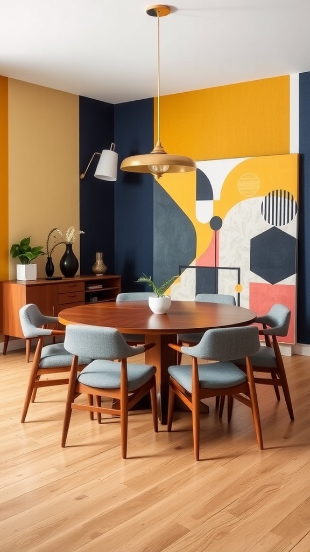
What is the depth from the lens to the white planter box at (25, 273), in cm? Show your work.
Edge pixels: (16, 272), (36, 272)
True size across the view ≈ 21.6 cm
Size in the image = 36 − 16 = 20 px
Focal length ≈ 550 px
Depth = focal length × true size ÷ size in the image = 550 × 21.6 ÷ 20 = 594.0 cm
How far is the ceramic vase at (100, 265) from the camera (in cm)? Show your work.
Edge pixels: (102, 253), (97, 275)
True size across the view ≈ 27.4 cm
Size in the image = √((102 − 97)² + (275 − 253)²) = 23 px
Depth = focal length × true size ÷ size in the image = 550 × 27.4 ÷ 23 = 655.2 cm
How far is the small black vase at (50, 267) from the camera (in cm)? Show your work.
Edge pixels: (49, 256), (49, 277)
True size across the view ≈ 22.7 cm
Size in the image = 277 − 256 = 21 px
Depth = focal length × true size ÷ size in the image = 550 × 22.7 ÷ 21 = 594.5 cm
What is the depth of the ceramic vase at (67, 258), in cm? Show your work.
Edge pixels: (69, 243), (68, 277)
True size across the view ≈ 38.5 cm
Size in the image = √((69 − 68)² + (277 − 243)²) = 34 px
Depth = focal length × true size ÷ size in the image = 550 × 38.5 ÷ 34 = 622.8 cm
